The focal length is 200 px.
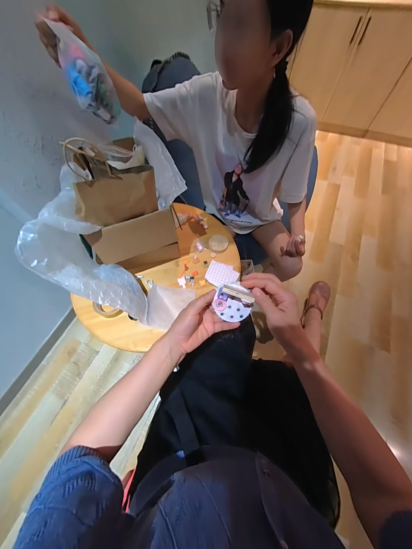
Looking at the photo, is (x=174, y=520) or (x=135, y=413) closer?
(x=174, y=520)

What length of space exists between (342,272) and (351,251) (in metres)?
0.164

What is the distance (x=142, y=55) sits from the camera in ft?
2.856

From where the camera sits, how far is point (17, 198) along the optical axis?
57.5 cm

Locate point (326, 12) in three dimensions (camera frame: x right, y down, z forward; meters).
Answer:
(0.761, -1.654, 1.247)

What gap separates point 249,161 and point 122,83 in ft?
1.393

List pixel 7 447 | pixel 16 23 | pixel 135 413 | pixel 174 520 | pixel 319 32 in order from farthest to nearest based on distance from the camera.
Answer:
pixel 319 32 → pixel 7 447 → pixel 16 23 → pixel 135 413 → pixel 174 520

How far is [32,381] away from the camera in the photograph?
991mm

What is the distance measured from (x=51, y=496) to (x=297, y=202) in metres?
0.901

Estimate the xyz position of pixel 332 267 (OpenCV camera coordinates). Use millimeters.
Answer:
(778, -43, 1215)

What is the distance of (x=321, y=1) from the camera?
1.224m

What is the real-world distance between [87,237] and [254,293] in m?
0.403

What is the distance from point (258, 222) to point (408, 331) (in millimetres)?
926

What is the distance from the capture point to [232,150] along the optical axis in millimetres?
684

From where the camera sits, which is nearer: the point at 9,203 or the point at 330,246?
the point at 9,203

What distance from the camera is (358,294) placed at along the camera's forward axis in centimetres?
109.9

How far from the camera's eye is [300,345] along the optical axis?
1.057 ft

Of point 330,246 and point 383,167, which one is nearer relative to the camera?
point 330,246

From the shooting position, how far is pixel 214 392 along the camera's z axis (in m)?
0.463

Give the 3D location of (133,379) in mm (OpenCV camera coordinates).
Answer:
(-123, 179, 337)

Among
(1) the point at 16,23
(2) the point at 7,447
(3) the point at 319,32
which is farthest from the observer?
(3) the point at 319,32

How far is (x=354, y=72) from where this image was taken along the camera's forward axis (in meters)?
1.381

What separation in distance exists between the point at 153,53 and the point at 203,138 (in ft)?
1.972
